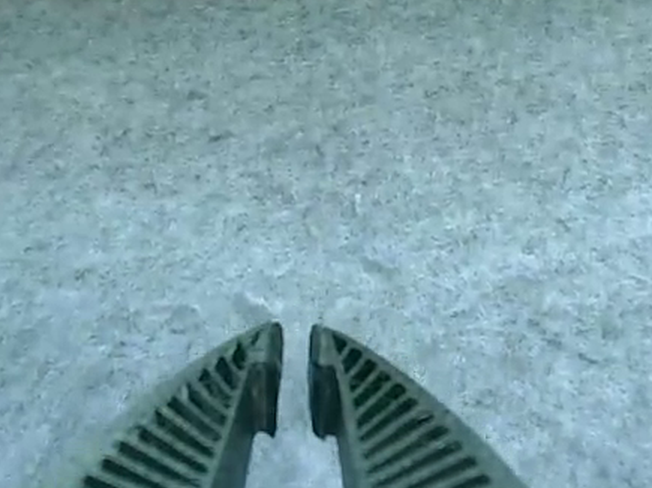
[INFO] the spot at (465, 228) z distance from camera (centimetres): 21.6
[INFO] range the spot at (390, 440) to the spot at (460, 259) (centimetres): 11.8
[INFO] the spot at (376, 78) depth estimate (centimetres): 25.8
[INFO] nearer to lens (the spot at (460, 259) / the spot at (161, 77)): spot at (460, 259)
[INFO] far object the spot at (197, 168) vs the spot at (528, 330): spot at (197, 168)
